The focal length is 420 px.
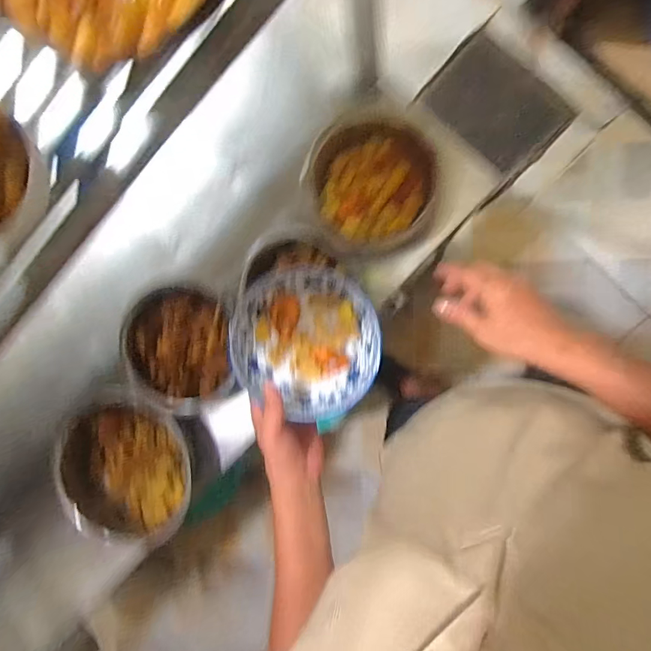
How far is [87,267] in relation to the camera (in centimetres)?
84.5

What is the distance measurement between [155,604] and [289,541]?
1398mm

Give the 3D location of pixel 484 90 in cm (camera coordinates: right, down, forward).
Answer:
(48.1, -71.1, 126.9)

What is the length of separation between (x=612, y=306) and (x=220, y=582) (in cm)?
154.7

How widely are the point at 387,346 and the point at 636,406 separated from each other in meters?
1.07

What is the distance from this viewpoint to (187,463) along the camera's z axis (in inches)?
26.94

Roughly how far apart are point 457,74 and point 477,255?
0.55m

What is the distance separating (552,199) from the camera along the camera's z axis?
4.474 feet

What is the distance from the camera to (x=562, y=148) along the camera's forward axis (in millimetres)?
1312

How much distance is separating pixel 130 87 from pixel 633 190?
1.43m

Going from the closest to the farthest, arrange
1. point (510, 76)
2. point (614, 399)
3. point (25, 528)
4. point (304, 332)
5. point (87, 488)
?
point (614, 399) → point (304, 332) → point (87, 488) → point (25, 528) → point (510, 76)

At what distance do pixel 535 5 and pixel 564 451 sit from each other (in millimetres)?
1471

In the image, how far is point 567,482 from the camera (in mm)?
275

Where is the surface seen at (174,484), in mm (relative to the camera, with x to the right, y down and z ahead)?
(-257, 269, 713)

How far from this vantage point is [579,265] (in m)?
1.26

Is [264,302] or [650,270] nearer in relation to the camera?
[264,302]

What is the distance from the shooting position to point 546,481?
28.2 cm

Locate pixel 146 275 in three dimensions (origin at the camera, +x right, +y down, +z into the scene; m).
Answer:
(-0.422, -0.118, 0.990)

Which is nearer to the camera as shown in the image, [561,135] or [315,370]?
[315,370]

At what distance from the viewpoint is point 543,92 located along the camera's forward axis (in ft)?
4.09

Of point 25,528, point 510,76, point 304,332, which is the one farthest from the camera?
point 510,76

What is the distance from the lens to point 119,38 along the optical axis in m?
0.38

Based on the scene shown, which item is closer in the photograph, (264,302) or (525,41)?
(264,302)
